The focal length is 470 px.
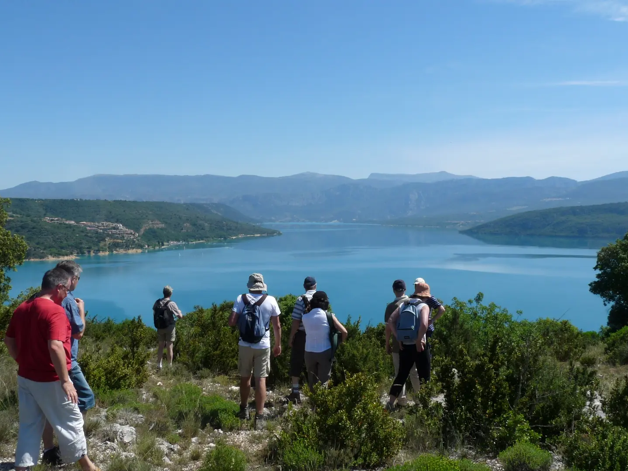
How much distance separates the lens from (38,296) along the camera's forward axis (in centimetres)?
312

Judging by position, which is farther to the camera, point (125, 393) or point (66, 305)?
point (125, 393)

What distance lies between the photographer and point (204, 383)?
6.29 meters

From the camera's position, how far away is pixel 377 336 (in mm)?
8443

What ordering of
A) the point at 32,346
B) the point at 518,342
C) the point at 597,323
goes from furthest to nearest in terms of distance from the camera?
the point at 597,323 > the point at 518,342 > the point at 32,346

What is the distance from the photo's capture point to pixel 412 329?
470cm

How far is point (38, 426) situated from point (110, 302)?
53865 millimetres

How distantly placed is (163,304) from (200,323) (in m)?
1.63

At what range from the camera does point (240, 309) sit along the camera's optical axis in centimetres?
451

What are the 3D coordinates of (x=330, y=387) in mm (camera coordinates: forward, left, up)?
(4753, -171, -1542)

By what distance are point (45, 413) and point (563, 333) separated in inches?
437

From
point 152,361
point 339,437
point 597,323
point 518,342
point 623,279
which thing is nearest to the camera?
point 339,437

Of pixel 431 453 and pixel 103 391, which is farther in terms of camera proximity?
pixel 103 391

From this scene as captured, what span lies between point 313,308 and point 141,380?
94.7 inches

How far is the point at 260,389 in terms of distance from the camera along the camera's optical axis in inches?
177

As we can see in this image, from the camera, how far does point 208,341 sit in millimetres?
7384

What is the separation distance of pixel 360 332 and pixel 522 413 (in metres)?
3.92

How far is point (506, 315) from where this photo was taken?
9214 mm

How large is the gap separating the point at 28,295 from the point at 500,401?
1167cm

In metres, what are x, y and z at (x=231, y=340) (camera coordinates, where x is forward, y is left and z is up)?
(7.03, 1.23, -1.58)

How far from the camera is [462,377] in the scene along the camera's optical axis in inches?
155

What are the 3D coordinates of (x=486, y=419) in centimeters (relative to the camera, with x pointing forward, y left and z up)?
(377, -139, -149)

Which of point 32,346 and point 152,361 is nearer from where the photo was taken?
point 32,346
